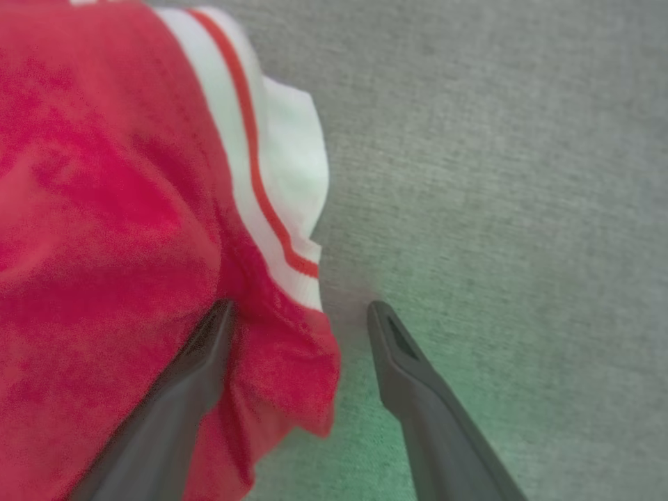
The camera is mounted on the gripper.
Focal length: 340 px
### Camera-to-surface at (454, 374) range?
The photo places the surface at (454, 374) at a depth of 0.107m.

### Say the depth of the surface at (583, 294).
From where the picture was taken, the surface at (583, 294) is about 0.113m away.

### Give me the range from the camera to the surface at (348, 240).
From where the picture was taken, the surface at (348, 240) is about 0.106m away.

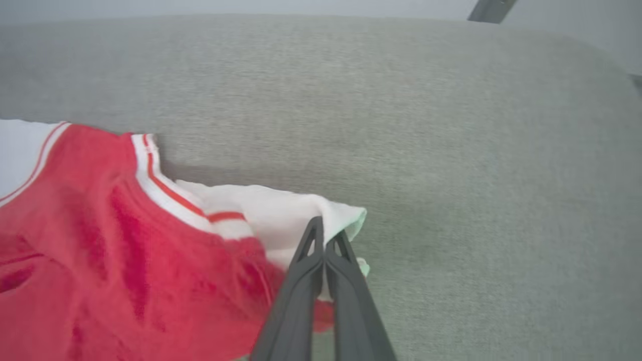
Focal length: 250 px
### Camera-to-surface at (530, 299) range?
The photo places the surface at (530, 299) at a depth of 0.179m.

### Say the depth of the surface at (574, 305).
From where the picture was taken, the surface at (574, 305) is about 0.178m away.

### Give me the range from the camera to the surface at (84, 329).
From where the picture was taken, the surface at (84, 329) is about 0.160m away.

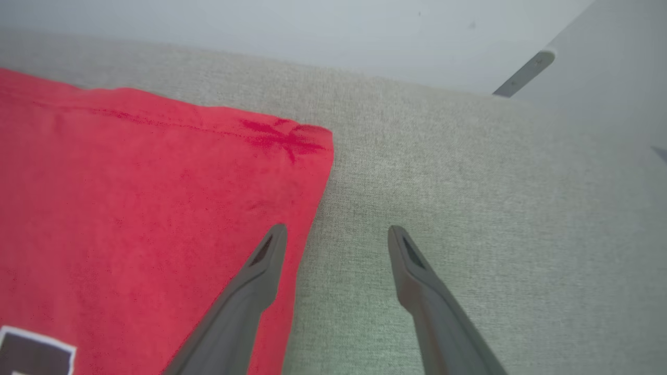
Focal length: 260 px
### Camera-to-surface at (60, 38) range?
The photo places the surface at (60, 38) at a depth of 0.160m.

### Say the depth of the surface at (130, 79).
From where the picture was taken, the surface at (130, 79) is about 0.155m away.

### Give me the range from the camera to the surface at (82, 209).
From where the picture was taken, the surface at (82, 209) is about 0.127m away.

